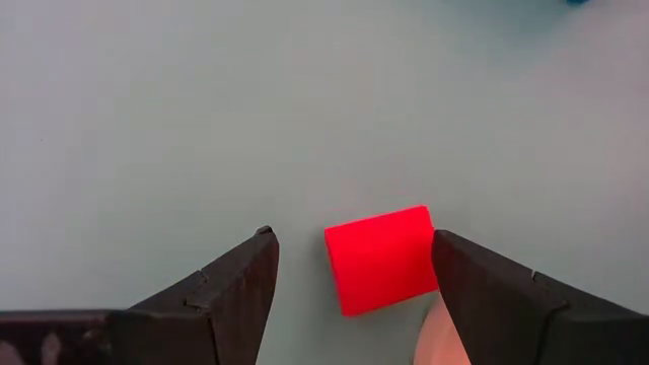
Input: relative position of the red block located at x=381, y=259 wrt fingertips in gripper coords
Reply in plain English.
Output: For the tool tip to get to the red block located at x=381, y=259, move it 8 mm to the right, 5 mm down and 2 mm back.
